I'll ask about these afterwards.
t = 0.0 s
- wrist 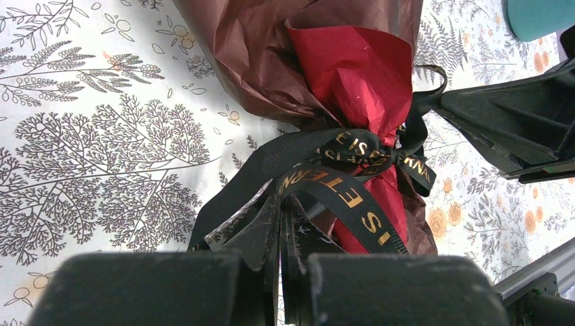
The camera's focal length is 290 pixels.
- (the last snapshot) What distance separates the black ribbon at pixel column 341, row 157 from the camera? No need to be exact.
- Around 19 centimeters.
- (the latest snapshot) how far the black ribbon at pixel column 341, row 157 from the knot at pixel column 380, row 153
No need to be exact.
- Just about 3 centimeters.
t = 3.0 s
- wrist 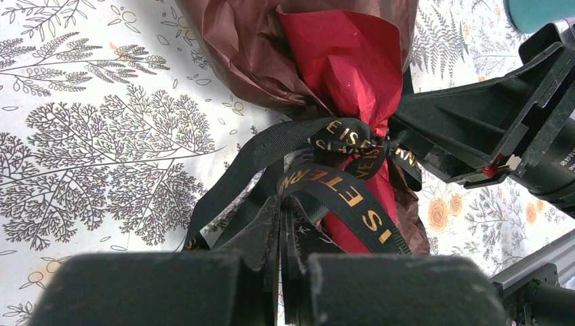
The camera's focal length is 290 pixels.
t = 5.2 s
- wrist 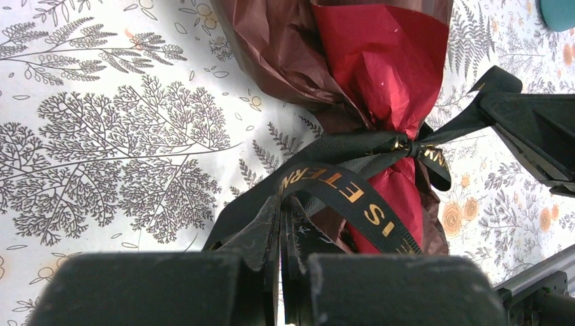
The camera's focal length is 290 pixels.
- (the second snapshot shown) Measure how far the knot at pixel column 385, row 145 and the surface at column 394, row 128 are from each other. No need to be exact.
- Estimated: 3 centimeters.
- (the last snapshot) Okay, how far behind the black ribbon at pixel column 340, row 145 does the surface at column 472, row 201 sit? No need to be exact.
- 18 centimeters.
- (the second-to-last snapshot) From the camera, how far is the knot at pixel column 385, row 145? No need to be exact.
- 21 centimeters.
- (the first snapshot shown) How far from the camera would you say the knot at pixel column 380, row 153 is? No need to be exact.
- It's roughly 19 centimeters from the lens.
